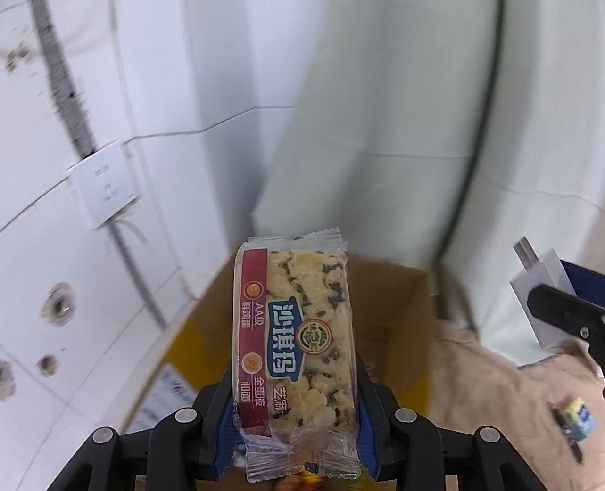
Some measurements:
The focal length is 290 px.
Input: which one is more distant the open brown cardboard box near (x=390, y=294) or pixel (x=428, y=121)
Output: The open brown cardboard box near (x=390, y=294) is further.
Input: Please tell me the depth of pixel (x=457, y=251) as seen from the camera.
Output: I'd say 33 cm.
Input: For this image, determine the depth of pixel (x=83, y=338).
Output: The depth is 30 cm.
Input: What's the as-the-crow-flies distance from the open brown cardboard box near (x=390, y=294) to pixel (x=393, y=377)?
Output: Roughly 11 cm.
